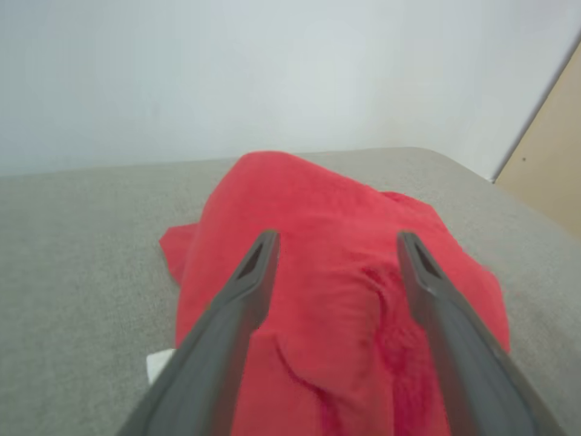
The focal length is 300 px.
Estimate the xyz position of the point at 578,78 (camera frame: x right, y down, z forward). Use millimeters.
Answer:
(800, -395, 712)

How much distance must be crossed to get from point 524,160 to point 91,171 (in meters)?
1.125

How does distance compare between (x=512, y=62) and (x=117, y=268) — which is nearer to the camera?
(x=117, y=268)

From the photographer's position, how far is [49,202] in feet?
0.774

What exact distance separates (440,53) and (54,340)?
2.703 ft

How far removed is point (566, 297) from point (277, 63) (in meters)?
0.529

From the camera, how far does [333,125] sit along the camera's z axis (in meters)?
0.638

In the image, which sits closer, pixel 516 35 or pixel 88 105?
pixel 88 105

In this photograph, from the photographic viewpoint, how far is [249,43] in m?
0.473

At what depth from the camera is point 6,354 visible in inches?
5.67

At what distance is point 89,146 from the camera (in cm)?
45.4

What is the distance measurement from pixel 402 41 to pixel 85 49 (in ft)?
1.817

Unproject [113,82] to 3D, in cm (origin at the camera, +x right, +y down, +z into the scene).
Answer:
(-23.5, -18.2, 42.3)

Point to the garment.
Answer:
[333, 284]

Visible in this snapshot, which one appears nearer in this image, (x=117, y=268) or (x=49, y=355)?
(x=49, y=355)

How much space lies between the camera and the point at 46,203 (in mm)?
234

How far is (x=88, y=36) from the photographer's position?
385 millimetres

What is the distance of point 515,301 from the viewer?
0.257 meters
